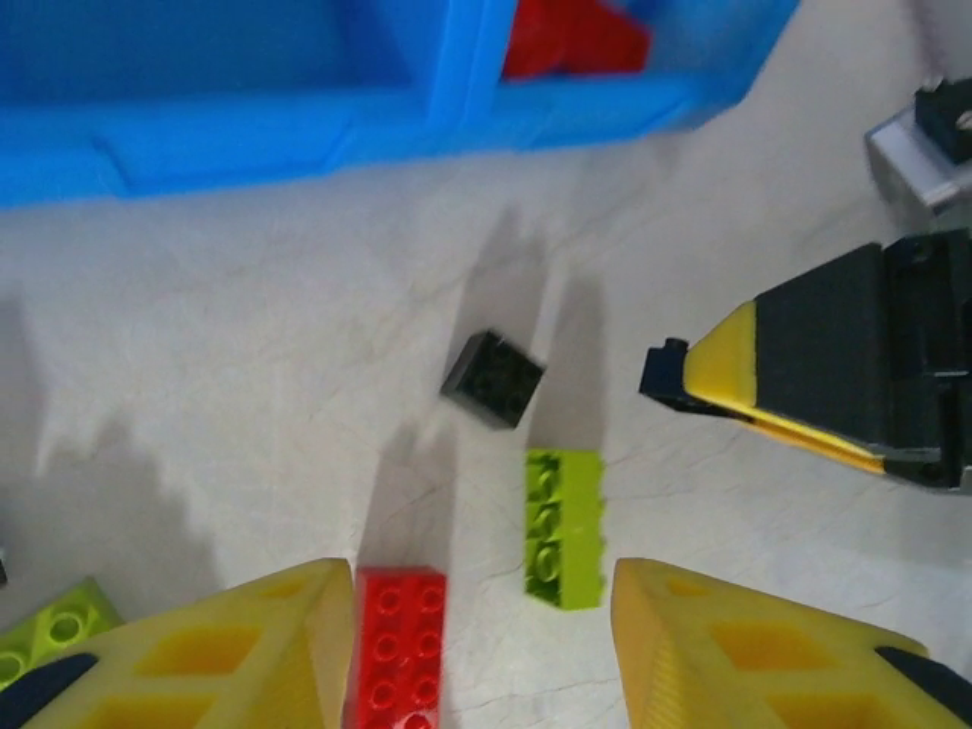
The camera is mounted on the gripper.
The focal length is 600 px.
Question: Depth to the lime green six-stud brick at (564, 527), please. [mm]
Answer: roughly 238 millimeters

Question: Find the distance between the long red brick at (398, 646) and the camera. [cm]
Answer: roughly 21.4 centimeters

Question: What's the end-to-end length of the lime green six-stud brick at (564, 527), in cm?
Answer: roughly 6.2 centimeters

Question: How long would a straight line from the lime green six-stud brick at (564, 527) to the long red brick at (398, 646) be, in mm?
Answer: roughly 77 millimeters

